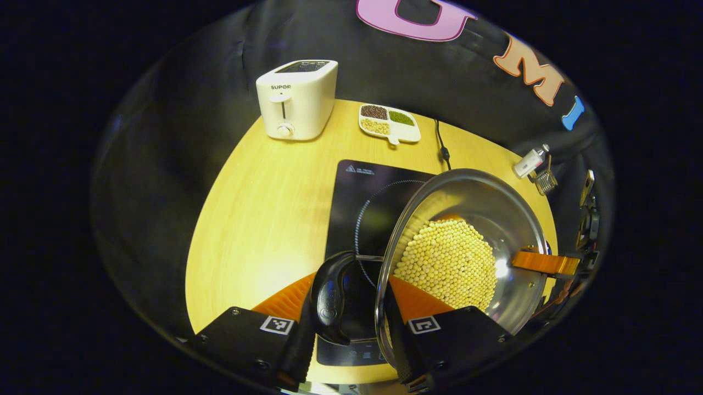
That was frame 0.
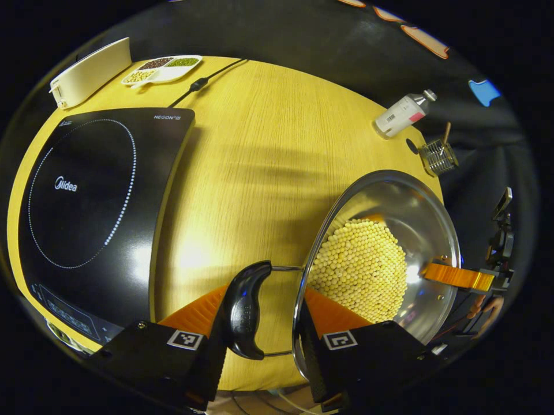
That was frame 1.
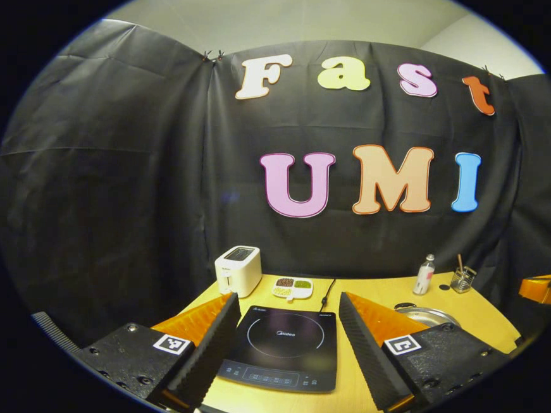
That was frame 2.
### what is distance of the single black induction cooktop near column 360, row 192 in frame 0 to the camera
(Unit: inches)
Roughly 10.3 inches.

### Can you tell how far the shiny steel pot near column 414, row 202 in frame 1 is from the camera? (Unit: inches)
Depth: 7.2 inches.

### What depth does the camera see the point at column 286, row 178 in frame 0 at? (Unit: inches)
It's roughly 12.2 inches from the lens.

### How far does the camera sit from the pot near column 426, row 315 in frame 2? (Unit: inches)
Approximately 14.7 inches.

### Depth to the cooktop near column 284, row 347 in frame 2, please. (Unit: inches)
I'd estimate 14.7 inches.

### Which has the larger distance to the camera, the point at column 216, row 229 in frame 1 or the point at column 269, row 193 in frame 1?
My answer is the point at column 269, row 193 in frame 1.

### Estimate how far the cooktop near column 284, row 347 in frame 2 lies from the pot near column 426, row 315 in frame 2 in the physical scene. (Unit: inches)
My estimate is 16.2 inches.

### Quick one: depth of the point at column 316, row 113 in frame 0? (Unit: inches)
About 11.6 inches from the camera.

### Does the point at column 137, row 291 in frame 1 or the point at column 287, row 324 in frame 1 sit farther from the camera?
The point at column 287, row 324 in frame 1.

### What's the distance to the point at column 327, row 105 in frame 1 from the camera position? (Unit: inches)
Somewhere near 12.5 inches.

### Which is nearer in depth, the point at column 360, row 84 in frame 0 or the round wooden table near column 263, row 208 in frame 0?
The round wooden table near column 263, row 208 in frame 0 is in front.

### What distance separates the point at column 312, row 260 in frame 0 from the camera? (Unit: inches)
The depth is 9.4 inches.

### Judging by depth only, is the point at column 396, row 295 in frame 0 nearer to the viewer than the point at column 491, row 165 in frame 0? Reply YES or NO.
YES

